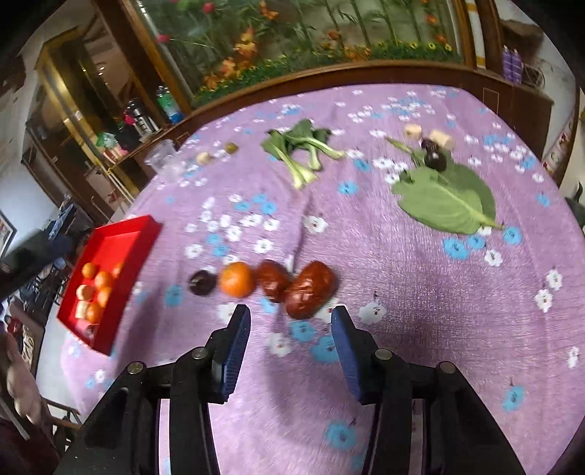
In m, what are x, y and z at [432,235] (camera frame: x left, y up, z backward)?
(-0.133, 0.015, -0.178)

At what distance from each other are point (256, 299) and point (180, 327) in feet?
0.301

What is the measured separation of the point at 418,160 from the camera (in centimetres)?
23.3

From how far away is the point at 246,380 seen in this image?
0.514ft

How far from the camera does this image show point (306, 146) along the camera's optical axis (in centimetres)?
32.3

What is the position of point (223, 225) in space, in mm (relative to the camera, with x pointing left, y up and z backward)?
(85, 34, -280)

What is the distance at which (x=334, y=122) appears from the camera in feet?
1.189

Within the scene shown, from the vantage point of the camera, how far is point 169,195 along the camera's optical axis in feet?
1.341

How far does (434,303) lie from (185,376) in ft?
0.554

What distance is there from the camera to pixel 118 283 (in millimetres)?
252

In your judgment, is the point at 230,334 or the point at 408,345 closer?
the point at 230,334

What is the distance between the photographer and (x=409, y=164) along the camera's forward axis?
240 millimetres

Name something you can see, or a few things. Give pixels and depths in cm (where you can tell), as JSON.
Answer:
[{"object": "dark plum", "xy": [201, 282], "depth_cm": 21.2}, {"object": "clear container", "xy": [161, 157]}, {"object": "purple flowered tablecloth", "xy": [402, 292], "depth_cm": 15.9}, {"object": "red tray", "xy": [110, 256], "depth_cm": 34.7}, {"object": "big green leaf", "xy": [450, 201], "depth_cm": 17.7}]

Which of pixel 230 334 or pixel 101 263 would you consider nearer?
pixel 230 334

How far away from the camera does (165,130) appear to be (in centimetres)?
124.2

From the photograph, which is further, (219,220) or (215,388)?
(219,220)

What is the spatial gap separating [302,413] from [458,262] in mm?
174

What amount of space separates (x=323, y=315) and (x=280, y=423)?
0.092 meters
